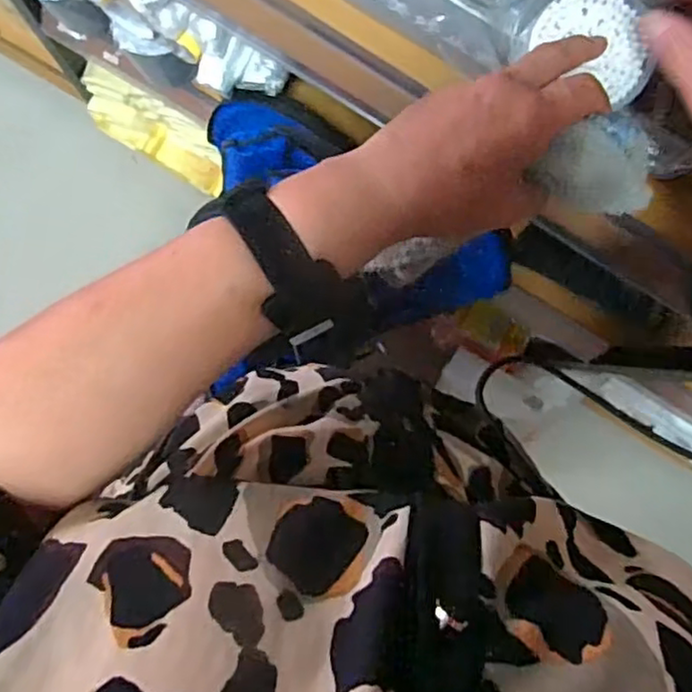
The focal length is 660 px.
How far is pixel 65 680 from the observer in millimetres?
185

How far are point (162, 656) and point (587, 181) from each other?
26.8cm

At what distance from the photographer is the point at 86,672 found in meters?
0.187

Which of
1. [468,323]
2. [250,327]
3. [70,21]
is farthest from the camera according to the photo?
[468,323]

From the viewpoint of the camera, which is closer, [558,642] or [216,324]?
[558,642]

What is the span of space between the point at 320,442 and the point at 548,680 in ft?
0.547

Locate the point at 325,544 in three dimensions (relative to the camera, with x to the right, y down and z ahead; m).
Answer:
(-0.007, 0.065, 0.235)

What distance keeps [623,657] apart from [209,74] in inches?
25.97

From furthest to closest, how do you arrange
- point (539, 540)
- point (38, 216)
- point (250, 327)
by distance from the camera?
point (38, 216), point (250, 327), point (539, 540)

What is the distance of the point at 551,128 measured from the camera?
30.4 centimetres

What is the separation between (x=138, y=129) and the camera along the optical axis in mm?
1114

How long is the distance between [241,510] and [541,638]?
104 mm

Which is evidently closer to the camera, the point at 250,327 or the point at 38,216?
the point at 250,327

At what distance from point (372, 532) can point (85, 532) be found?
98mm

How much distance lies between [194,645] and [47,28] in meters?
0.889

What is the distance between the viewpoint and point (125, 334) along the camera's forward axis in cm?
26.0

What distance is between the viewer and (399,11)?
17.82 inches

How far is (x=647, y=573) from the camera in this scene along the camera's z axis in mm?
267

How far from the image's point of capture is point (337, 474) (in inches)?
12.69

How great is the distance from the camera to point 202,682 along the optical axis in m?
0.186

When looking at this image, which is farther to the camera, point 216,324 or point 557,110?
point 557,110

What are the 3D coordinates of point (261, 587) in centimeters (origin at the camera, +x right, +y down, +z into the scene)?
(-2.5, 7.1, 21.1)

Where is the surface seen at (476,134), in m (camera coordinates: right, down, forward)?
(0.060, -0.097, 0.291)
